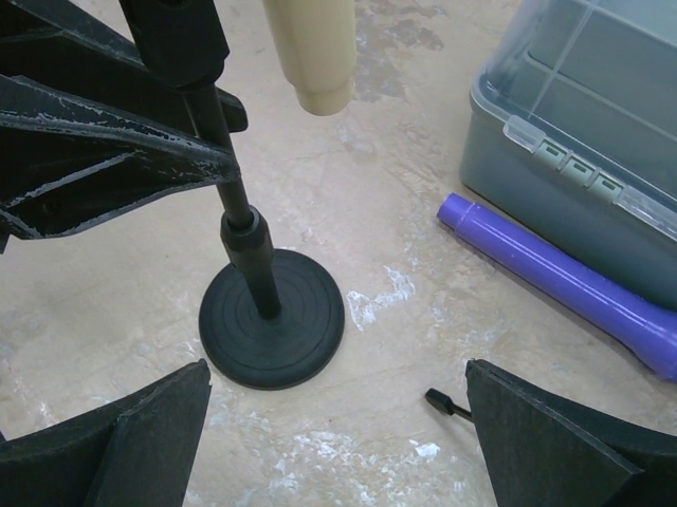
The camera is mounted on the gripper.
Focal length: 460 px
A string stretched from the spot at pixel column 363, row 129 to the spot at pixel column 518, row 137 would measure 176 mm.
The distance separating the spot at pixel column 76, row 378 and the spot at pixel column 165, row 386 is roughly 273 mm.
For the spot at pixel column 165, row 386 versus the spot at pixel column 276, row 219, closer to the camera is the spot at pixel column 165, row 386.
